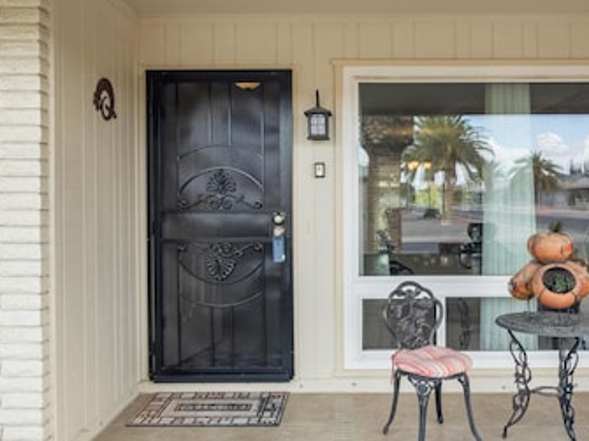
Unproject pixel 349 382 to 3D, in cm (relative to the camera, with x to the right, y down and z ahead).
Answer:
(37, 108, 385)

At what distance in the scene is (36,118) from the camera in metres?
2.68

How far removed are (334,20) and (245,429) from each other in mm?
2608

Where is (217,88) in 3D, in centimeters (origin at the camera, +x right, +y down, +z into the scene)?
(-51, -89, 393)

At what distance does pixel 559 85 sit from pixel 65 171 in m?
3.10

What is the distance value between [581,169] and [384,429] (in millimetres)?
2194

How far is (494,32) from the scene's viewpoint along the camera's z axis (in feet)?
12.2

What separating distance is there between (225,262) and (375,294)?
1029 millimetres

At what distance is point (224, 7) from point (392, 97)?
124 centimetres

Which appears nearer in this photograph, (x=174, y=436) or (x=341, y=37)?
(x=174, y=436)

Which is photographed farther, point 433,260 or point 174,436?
point 433,260

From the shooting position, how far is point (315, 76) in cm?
383

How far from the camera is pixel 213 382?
392 cm

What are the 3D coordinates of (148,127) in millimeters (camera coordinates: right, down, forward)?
(-961, -626, 3937)

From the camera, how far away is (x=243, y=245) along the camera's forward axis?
12.8 feet

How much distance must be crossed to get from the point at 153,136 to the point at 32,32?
1330 millimetres

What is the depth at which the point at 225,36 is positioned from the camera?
12.7 ft

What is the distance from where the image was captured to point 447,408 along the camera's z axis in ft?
11.4

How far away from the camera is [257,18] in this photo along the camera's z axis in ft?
12.6

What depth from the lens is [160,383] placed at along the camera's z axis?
3958mm
